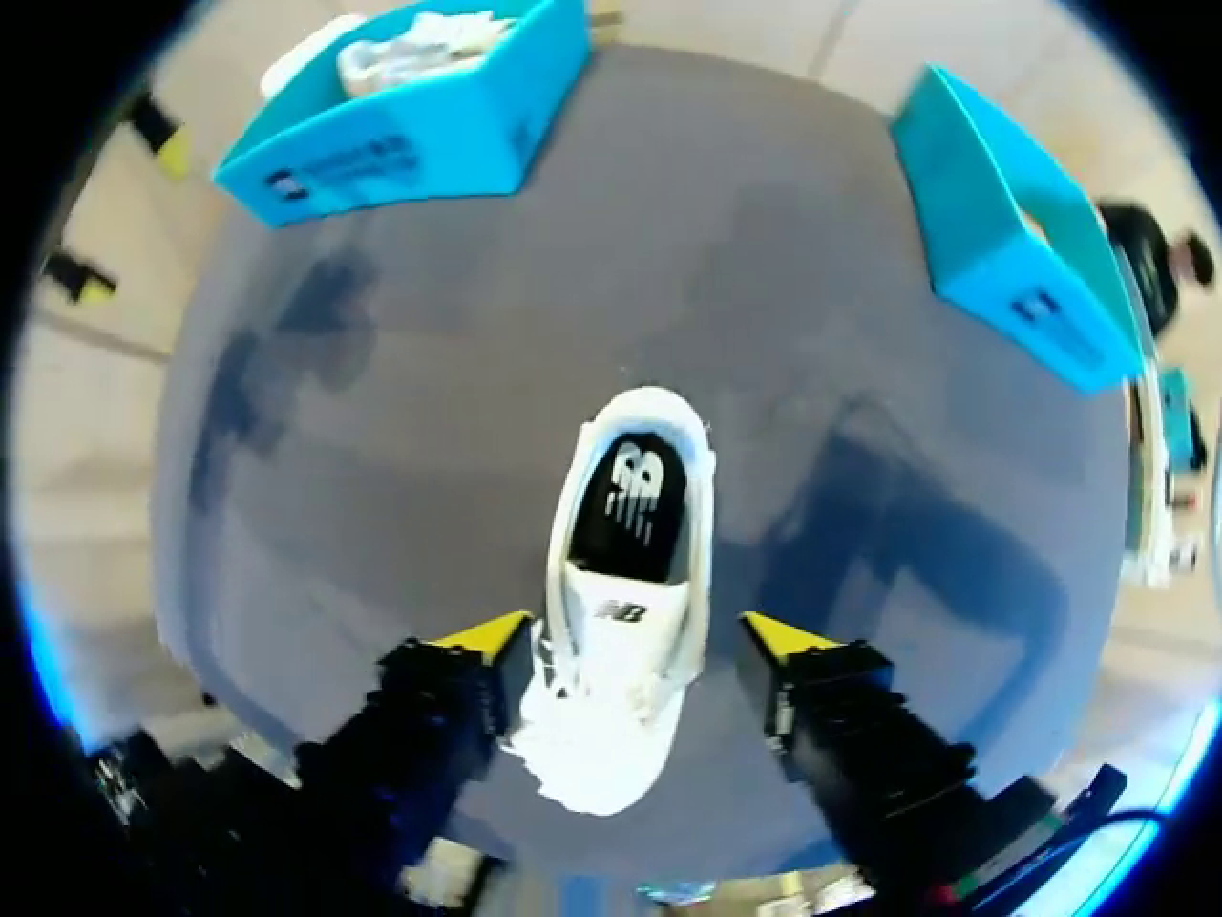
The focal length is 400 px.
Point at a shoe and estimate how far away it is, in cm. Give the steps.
Position in the image: (621, 635)
Opposite edges: (546, 584), (707, 618)
Span in the image = √((707 − 546)² + (618 − 584)²) = 165 px
Actual span ≈ 7.7 cm
Distance = focal length × actual span / span in the image = 400 × 7.7 / 165 = 18.7 cm
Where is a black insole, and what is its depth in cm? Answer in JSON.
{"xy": [631, 516], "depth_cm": 23.5}
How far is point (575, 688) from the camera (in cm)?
18.7
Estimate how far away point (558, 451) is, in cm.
27.4
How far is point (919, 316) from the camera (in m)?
0.290
